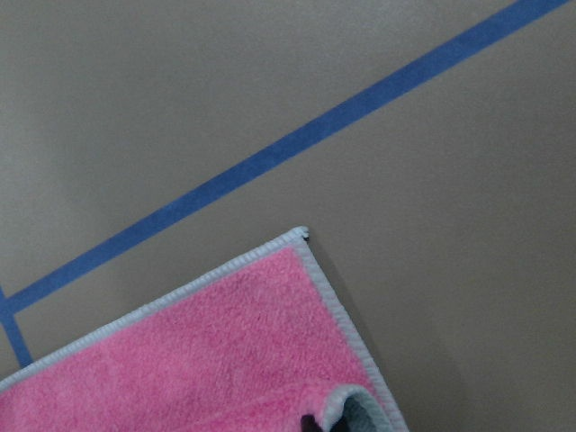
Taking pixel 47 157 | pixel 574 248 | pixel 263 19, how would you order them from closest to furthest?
pixel 574 248, pixel 263 19, pixel 47 157

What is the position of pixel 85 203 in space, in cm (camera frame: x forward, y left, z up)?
(22.3, 10.9, 0.6)

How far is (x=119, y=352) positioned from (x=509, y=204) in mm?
201

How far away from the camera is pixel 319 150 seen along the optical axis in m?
0.188

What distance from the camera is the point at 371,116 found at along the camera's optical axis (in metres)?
0.182

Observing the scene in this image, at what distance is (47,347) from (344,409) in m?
0.172

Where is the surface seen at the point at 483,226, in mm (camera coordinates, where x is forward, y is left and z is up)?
(171, -81, -5)

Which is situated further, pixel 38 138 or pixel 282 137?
pixel 38 138

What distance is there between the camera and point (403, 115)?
0.178 m

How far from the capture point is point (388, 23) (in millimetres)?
178

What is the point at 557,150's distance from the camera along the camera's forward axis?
0.535 feet

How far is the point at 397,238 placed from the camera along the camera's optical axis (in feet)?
0.592

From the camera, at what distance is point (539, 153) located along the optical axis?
16.5 centimetres

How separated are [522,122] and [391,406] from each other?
0.422ft

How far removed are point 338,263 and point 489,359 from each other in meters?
0.073

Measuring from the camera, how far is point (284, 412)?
170mm

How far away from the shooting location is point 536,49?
164 mm

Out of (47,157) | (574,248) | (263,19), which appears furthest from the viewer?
(47,157)

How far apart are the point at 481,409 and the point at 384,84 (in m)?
0.144

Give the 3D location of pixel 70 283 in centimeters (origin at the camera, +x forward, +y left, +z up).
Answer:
(22.7, 11.9, -3.8)

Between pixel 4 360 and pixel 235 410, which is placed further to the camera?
pixel 4 360

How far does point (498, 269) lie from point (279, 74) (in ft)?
0.418
